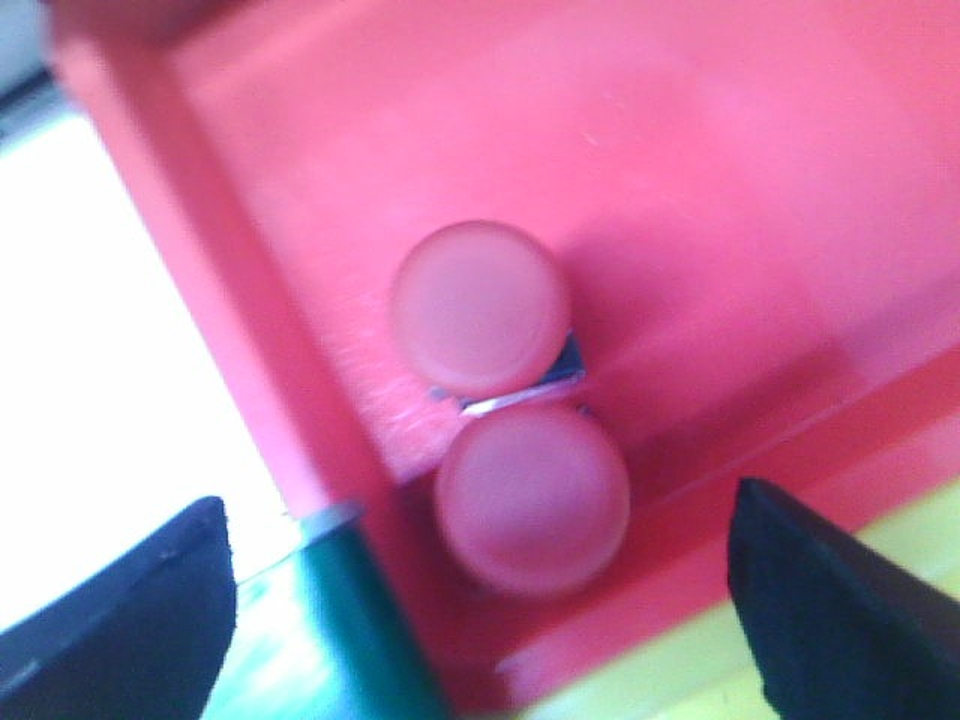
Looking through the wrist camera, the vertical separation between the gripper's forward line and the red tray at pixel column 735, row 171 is 40 millimetres up.
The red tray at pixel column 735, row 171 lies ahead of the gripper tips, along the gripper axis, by 130 millimetres.
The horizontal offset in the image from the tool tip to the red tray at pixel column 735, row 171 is 74 millimetres right.
